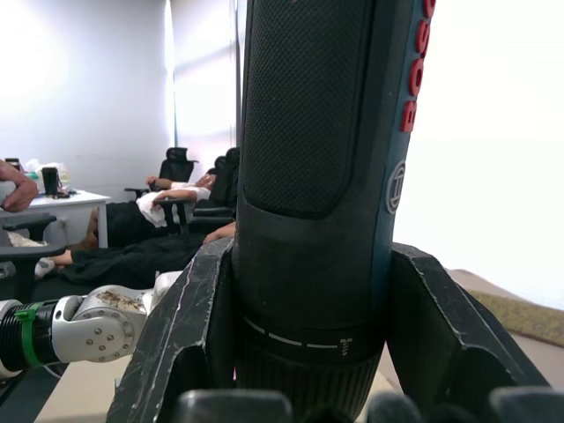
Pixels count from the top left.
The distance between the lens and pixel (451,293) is 2.6in.
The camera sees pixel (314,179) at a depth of 2.5in.
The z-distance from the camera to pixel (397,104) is 2.5in.
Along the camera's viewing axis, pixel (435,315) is 2.5in out.
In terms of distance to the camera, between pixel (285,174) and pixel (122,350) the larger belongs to pixel (122,350).
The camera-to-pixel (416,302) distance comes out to 2.8in.
